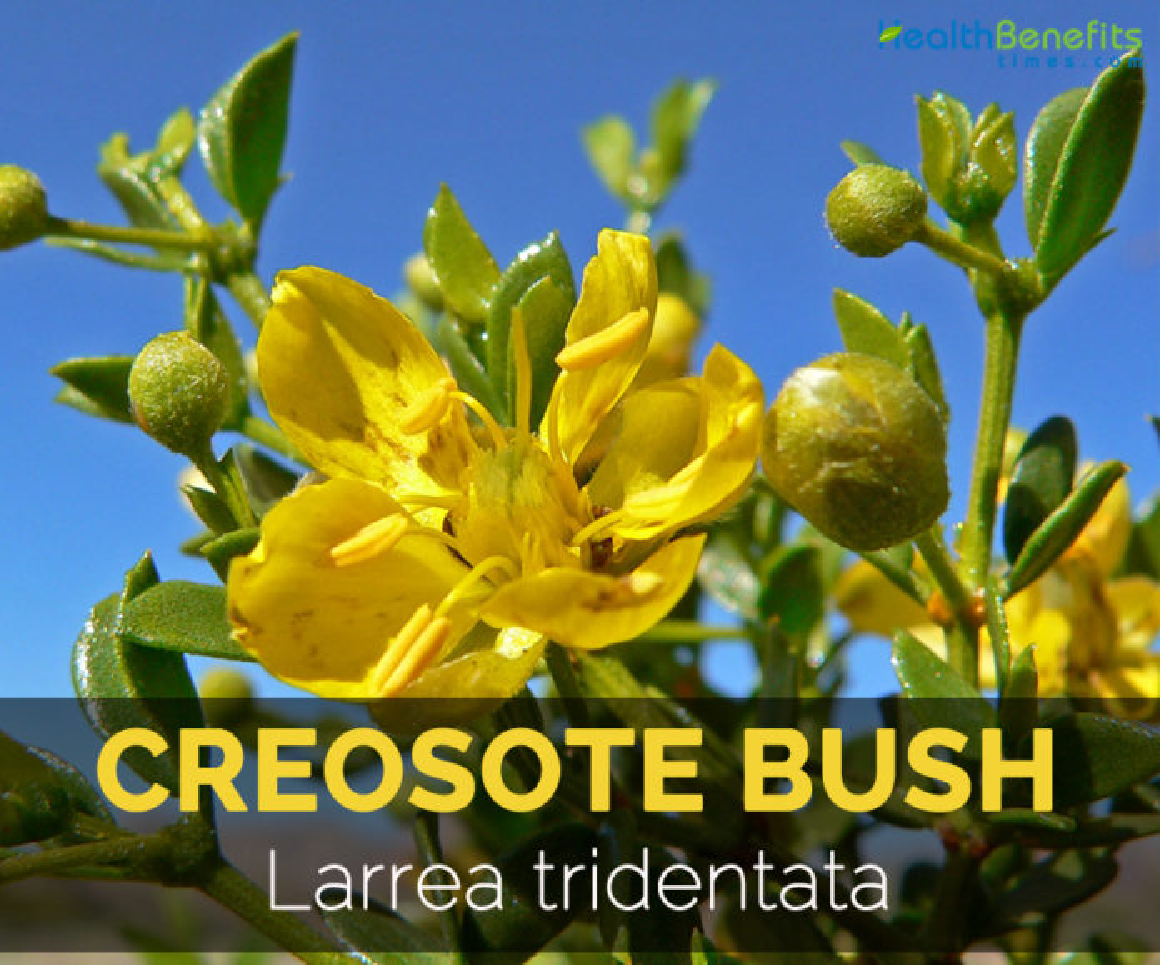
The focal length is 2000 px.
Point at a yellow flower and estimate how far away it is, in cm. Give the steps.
Location: (479, 492)
Edge pixels: (234, 572), (759, 402)
Size in pixels = sqrt((759 - 234)**2 + (572 - 402)**2) = 552 px
Actual size ~ 2.2 cm
Distance from the camera = focal length * actual size / size in pixels = 2000 * 2.2 / 552 = 8.0 cm
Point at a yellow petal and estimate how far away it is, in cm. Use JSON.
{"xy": [339, 592], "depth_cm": 7.7}
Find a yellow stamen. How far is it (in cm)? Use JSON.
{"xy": [522, 374], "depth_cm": 8.0}
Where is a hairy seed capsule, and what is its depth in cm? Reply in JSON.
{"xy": [857, 450], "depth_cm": 7.2}
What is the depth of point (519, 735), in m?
0.078
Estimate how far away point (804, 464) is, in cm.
7.3
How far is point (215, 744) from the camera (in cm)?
8.1
